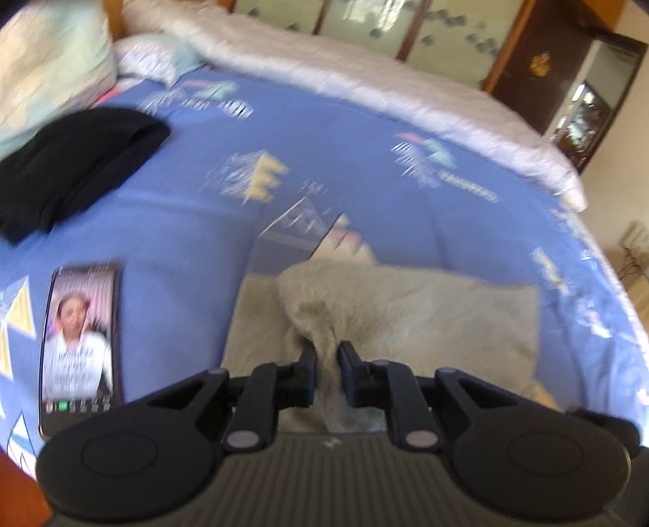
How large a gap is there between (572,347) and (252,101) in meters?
0.762

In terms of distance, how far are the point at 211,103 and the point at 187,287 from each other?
46.5 centimetres

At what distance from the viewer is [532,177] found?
83.0 cm

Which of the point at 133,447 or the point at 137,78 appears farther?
the point at 137,78

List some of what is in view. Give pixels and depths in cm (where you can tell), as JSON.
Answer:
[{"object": "phone", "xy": [79, 345], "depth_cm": 16.4}, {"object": "white quilt", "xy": [365, 81], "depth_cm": 73.8}, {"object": "black garment", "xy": [68, 170]}, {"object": "pants", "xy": [405, 316]}]

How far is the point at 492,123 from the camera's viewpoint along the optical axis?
0.872m

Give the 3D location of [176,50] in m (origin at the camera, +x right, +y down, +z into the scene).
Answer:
(-0.414, -0.609, 0.551)

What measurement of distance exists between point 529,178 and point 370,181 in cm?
73.7

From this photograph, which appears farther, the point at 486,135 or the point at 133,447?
the point at 486,135

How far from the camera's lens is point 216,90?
0.564m

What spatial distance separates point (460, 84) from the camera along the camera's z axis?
116.7 centimetres

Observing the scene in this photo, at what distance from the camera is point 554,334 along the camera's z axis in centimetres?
36.3

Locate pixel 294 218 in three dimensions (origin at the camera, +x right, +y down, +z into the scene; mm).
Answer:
(-44, -71, 347)

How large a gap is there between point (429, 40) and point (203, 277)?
2.078 m

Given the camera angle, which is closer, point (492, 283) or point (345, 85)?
point (492, 283)

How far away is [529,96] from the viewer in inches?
67.08

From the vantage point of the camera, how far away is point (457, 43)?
1.410 metres

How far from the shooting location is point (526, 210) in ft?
2.147
